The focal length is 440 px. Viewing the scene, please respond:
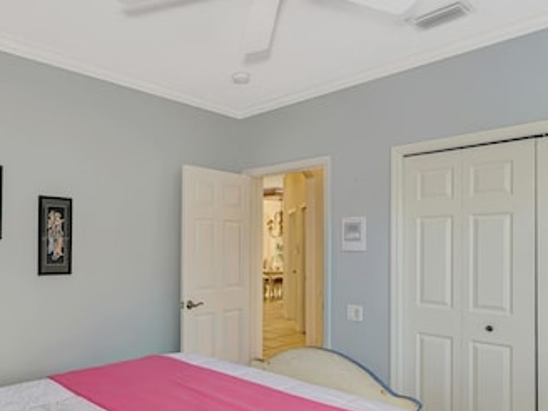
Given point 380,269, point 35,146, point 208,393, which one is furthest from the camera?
point 380,269

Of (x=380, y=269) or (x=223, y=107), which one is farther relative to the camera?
(x=223, y=107)

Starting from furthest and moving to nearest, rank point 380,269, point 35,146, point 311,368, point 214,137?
point 214,137
point 380,269
point 35,146
point 311,368

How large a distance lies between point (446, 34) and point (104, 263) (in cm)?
258

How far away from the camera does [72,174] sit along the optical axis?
9.42 feet

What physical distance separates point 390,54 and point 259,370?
84.5 inches

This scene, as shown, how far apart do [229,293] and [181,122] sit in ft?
4.81

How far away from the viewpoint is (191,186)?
3422mm

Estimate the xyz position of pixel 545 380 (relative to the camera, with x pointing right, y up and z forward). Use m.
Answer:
(1.47, -0.98, 2.60)

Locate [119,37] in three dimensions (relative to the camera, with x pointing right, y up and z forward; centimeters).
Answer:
(-94, 99, 266)

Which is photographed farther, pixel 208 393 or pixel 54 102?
pixel 54 102

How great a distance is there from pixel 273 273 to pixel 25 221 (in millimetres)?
7158

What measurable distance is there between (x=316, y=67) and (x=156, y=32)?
3.74ft

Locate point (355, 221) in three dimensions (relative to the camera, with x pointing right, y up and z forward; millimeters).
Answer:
(555, -135, 3344)

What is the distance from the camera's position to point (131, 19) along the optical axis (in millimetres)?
2475

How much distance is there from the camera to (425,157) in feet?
10.3

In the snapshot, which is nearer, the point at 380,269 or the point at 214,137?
the point at 380,269

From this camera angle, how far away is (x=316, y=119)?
3.64 metres

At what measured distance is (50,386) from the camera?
180cm

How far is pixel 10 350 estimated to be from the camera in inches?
95.0

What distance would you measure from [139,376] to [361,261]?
1866mm

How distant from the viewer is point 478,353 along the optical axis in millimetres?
2823

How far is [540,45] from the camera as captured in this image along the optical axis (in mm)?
2785
